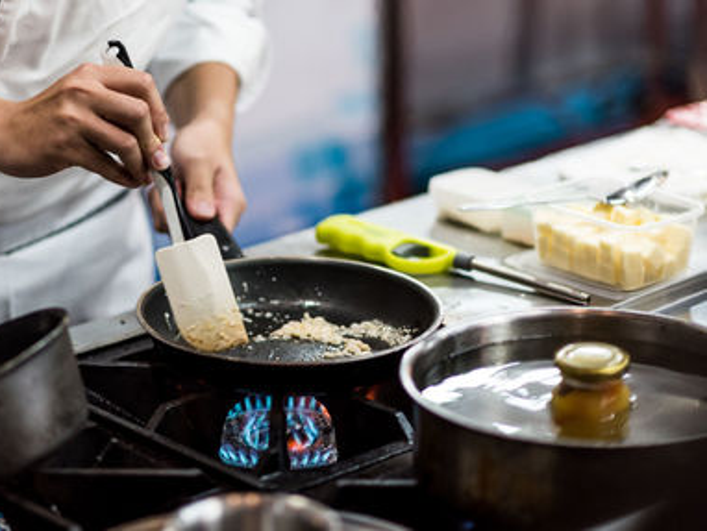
(1) How far off is the plastic container at column 617, row 237 from whoever took this picture? Roughly is fine.
Solution: 1.4 metres.
(2) Give an estimate of the distance between the plastic container at column 617, row 237 and the black frying pan at column 293, row 302. Roughly is fine.
Solution: 0.3 metres.
(3) What's the z-distance of the chopped ingredient in pan at column 341, row 333 from the camera? Roughly is fine.
Solution: 1.3 metres.
(4) How far does the black frying pan at column 293, row 302 lie from the point of view of this shot? Roughly is fine.
Solution: 1.4 metres.
